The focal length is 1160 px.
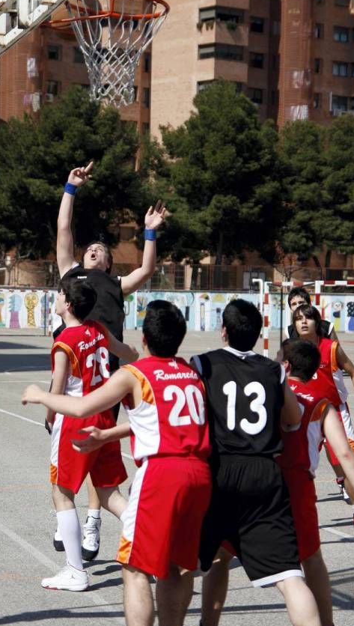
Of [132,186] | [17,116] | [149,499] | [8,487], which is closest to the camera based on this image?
[149,499]

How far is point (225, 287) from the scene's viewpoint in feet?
186

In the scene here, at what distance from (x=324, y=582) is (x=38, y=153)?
58361 mm

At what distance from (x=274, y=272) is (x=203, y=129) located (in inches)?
515

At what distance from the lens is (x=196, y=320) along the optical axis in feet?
167

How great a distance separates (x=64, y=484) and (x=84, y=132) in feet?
188

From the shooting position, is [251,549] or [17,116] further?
[17,116]

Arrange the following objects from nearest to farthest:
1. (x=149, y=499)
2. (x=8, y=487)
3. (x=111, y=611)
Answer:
(x=149, y=499), (x=111, y=611), (x=8, y=487)

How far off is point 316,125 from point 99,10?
144ft

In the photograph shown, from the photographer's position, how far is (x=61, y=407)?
5.10 meters

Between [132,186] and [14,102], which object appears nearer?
[132,186]

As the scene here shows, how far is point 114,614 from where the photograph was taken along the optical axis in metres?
6.18

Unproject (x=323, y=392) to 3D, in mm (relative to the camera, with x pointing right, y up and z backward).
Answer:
(1039, -565, -8211)

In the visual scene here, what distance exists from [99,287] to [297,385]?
2.07m

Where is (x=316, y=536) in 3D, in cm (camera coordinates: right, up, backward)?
(64, -103, -532)

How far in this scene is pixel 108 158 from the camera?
204ft

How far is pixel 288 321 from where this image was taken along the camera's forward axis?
46.6m

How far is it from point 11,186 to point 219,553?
58127 mm

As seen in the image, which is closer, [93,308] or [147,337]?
[147,337]

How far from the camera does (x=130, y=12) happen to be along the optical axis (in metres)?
29.0

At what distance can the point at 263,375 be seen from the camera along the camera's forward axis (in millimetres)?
5024

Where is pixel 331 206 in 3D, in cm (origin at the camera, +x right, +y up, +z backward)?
(937, 645, -7031)

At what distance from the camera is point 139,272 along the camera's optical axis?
7.34 meters
